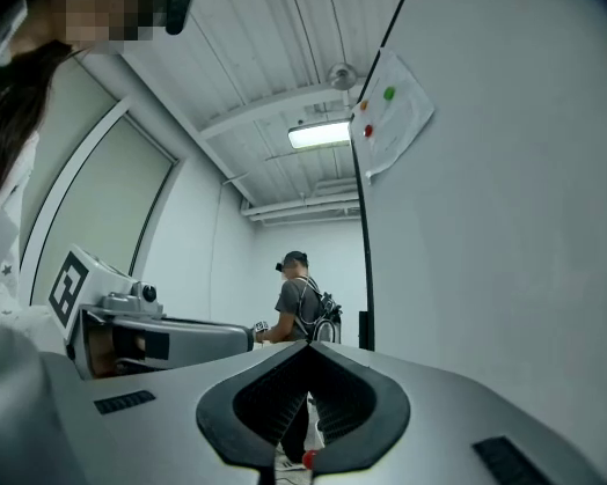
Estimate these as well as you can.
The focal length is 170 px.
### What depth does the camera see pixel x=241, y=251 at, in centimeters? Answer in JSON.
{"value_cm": 225.3}

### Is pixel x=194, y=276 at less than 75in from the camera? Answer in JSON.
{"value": true}

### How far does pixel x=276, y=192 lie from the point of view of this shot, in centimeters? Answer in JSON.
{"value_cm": 245.5}

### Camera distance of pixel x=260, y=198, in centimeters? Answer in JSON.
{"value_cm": 245.8}

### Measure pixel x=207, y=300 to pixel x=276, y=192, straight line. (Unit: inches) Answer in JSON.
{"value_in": 65.2}

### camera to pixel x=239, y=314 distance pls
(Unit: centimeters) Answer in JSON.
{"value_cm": 209.1}

